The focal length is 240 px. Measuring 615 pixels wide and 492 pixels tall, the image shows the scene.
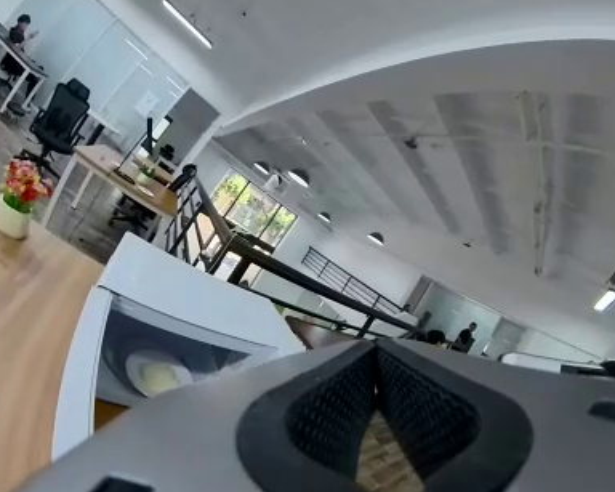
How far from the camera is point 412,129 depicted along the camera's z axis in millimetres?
3236

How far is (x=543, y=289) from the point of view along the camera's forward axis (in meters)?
4.10

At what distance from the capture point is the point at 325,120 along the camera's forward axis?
4.48 m

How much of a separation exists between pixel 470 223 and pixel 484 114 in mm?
3123

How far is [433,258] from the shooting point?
622.6cm

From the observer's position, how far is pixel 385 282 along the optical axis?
706.1 centimetres

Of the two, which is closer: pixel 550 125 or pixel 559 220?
pixel 550 125

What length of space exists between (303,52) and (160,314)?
4147mm

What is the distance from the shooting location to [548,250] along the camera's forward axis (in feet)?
10.07

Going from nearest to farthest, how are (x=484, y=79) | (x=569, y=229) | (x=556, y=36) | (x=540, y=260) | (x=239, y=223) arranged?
(x=556, y=36), (x=484, y=79), (x=569, y=229), (x=540, y=260), (x=239, y=223)

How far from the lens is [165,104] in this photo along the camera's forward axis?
4.19 m

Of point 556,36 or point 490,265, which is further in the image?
point 490,265

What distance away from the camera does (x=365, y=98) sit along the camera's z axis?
1.30 m

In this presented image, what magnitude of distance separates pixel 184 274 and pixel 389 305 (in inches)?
282.75

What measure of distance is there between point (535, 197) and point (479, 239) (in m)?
2.54

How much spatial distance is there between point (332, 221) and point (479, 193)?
4.75 meters

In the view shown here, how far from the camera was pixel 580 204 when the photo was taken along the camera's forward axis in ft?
6.00

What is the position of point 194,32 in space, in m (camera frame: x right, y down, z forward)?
(-2.102, -3.391, 3.126)

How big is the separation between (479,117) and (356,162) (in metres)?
3.22

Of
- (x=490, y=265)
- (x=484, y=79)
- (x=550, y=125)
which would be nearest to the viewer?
(x=484, y=79)

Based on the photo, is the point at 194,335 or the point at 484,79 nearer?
the point at 194,335

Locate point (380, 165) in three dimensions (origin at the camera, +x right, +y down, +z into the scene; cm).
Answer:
(153.3, -173.5, 485.8)

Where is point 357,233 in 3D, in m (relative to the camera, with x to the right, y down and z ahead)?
(1.532, -0.381, 7.326)
